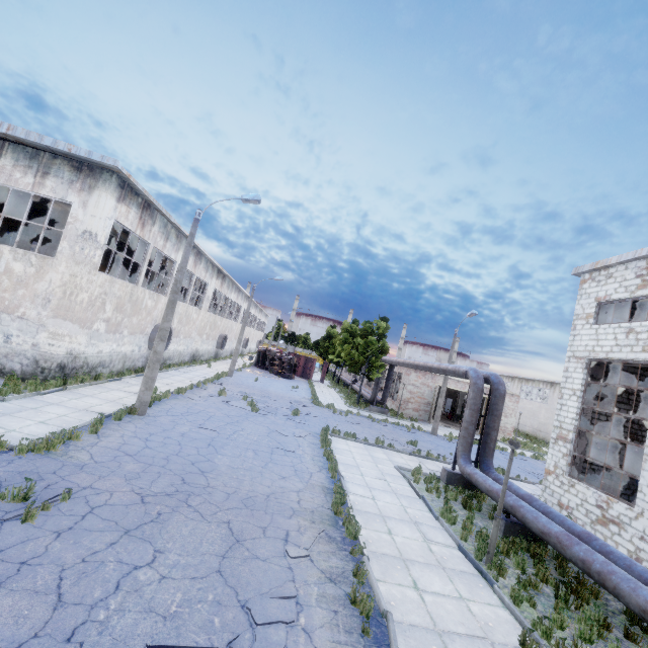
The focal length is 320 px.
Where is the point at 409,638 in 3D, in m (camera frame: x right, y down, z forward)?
(1.45, 5.34, 5.50)

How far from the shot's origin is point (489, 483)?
11773mm

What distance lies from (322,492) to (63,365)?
12860mm

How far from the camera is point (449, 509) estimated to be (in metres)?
10.6

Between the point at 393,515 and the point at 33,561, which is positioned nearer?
the point at 33,561

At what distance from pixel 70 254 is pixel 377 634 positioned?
17002 mm

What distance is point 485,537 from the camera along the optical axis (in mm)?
9477

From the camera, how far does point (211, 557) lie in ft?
20.4

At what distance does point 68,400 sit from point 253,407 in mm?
8552

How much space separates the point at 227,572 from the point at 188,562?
28.8 inches

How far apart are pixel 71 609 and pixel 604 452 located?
1948cm

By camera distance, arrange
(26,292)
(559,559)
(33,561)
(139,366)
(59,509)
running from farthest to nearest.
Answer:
1. (139,366)
2. (26,292)
3. (559,559)
4. (59,509)
5. (33,561)

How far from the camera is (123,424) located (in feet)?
38.6

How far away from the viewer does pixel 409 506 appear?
10961 millimetres

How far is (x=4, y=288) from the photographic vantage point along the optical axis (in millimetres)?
13914

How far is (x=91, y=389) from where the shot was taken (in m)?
15.1

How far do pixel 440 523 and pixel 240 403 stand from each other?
1328 cm

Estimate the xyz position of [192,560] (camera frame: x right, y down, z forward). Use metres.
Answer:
(-2.44, 4.40, 6.02)

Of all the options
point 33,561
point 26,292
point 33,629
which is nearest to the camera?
point 33,629

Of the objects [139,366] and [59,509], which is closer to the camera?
[59,509]

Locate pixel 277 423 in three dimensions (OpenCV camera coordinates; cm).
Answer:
(-249, 539, 1750)

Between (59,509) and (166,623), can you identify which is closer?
(166,623)

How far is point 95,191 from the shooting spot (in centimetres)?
1447
